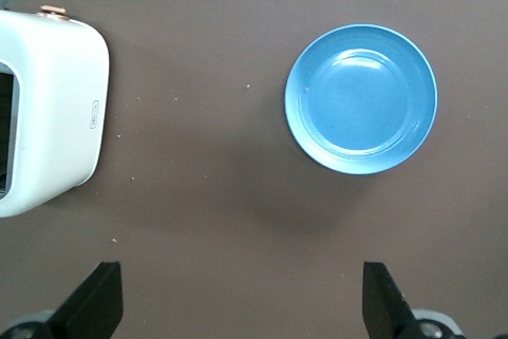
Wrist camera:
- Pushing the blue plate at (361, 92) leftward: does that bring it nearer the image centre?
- yes
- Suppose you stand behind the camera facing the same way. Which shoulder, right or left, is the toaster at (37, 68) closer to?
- left
